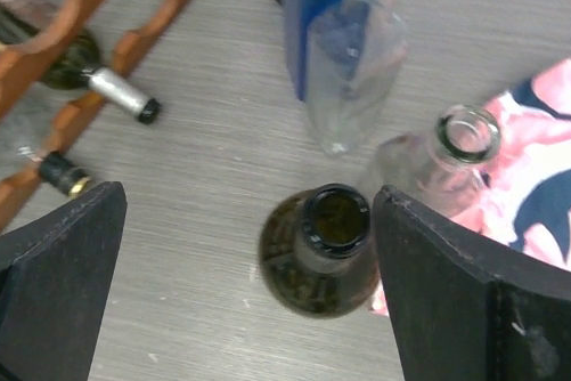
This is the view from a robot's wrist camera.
In the camera view, which horizontal direction from the wine bottle at pixel (2, 13) is the gripper in? Answer: Right.
fingertips short of the wine bottle at pixel (2, 13) after moving the gripper 63 cm forward? Answer: Nope.
